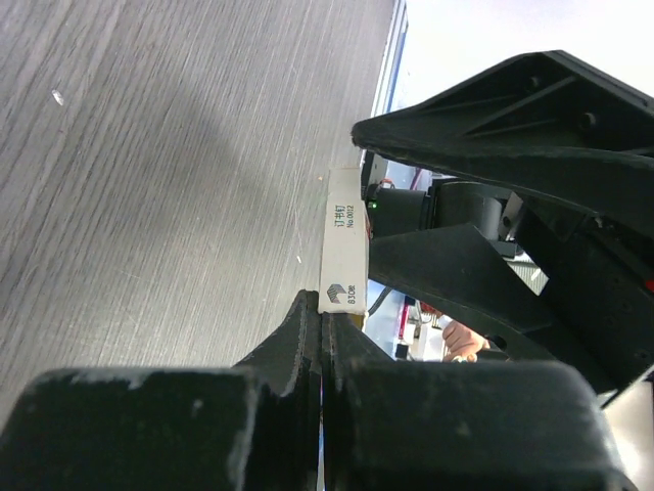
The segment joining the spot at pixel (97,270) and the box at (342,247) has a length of 81 mm.
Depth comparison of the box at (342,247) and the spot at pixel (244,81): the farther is the spot at pixel (244,81).
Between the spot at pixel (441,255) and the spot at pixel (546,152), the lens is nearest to the spot at pixel (546,152).
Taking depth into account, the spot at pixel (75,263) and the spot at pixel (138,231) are 26 mm apart.
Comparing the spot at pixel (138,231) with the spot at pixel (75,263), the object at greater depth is the spot at pixel (138,231).
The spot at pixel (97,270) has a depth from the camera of 128 mm.
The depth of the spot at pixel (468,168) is 134 mm.
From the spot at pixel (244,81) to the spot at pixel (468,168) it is 121 mm.
